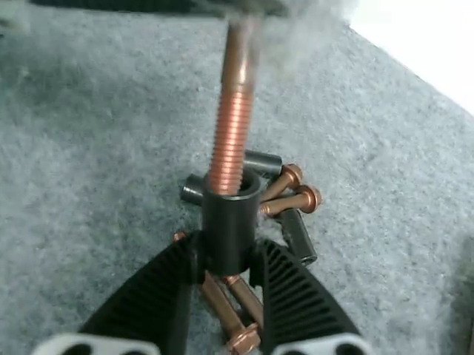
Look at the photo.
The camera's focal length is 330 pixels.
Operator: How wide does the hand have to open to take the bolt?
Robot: 1.0 centimeters
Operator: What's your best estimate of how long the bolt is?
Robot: 5.1 centimeters
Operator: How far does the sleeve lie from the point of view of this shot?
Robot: 10.9 centimeters
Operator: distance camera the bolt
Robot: 10.3 centimeters
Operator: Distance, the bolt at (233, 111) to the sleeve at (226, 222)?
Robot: 3.6 centimeters
